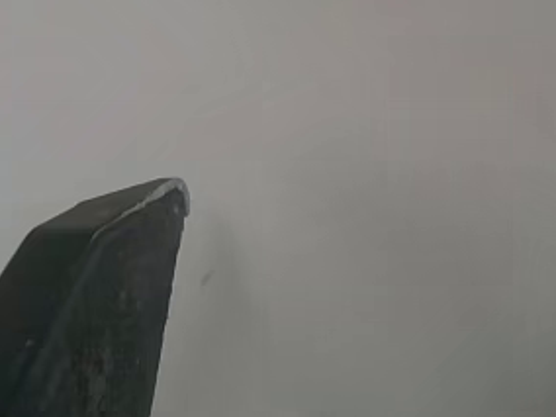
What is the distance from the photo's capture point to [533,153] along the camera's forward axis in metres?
0.137

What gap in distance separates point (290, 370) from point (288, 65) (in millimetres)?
57

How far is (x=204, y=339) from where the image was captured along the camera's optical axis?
12.1 cm

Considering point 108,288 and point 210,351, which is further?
point 210,351

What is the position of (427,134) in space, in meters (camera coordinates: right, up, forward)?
(0.027, 0.013, 0.139)

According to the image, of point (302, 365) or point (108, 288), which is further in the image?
point (302, 365)

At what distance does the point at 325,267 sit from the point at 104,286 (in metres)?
0.055

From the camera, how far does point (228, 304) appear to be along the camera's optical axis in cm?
12.4

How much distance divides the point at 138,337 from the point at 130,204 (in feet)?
0.047

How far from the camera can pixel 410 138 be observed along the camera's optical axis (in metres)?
0.138

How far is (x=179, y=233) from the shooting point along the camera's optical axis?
0.343ft

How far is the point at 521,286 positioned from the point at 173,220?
2.35 inches

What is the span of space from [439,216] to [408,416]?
1.33 inches

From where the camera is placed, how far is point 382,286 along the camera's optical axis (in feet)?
0.412

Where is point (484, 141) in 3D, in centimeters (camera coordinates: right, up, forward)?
(3.8, 1.2, 13.8)

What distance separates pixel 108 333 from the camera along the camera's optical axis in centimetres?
7.8

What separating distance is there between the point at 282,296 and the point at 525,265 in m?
0.041

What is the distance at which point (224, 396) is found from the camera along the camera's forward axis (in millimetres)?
117

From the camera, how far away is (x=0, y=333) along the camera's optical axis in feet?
0.224

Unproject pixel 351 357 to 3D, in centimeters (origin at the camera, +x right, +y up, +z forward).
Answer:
(1.1, -2.3, 12.1)
